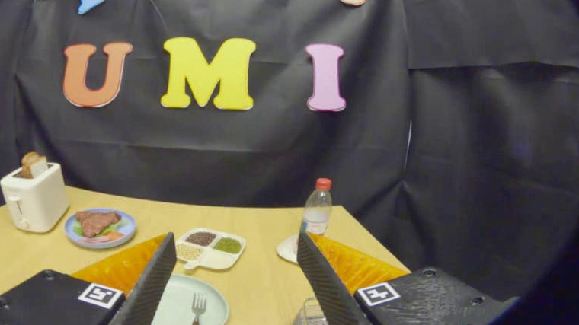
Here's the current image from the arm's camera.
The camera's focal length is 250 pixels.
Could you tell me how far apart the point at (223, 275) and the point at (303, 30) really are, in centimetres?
Close to 101 cm.
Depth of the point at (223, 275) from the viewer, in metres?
Looks like 0.46 m.
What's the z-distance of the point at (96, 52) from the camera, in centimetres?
It's roughly 64 cm from the lens.
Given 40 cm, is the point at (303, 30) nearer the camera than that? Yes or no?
No.
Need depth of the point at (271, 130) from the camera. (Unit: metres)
Close to 0.93 m.
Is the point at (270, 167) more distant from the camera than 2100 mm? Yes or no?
No.
